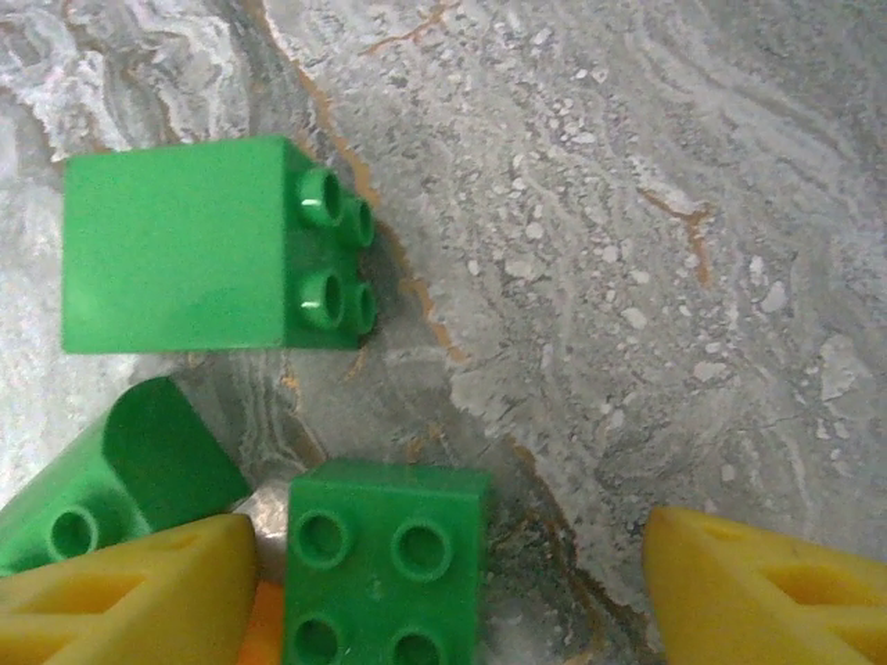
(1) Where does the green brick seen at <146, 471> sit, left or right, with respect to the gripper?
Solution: left
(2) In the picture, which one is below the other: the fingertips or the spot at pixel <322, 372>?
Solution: the fingertips
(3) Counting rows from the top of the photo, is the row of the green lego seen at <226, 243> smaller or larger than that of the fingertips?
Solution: smaller
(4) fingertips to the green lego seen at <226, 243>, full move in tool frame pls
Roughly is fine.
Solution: left by 3 cm, up by 5 cm, forward by 1 cm
